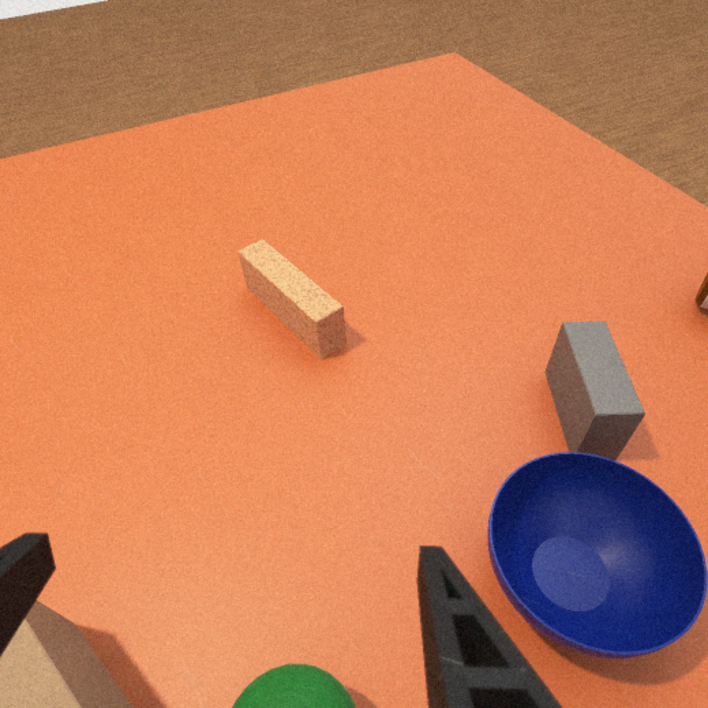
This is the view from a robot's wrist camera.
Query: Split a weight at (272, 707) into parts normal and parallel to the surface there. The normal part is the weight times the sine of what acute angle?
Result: around 68°
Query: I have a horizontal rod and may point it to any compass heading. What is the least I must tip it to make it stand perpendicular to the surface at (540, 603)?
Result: around 56°
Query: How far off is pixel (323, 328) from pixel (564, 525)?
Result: around 22 cm
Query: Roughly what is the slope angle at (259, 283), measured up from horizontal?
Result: around 89°
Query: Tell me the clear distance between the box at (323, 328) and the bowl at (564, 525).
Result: around 19 cm
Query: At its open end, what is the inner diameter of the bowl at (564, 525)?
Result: around 11 cm
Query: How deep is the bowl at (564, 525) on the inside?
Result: around 5 cm
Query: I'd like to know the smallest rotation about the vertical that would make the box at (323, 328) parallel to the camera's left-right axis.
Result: around 51°
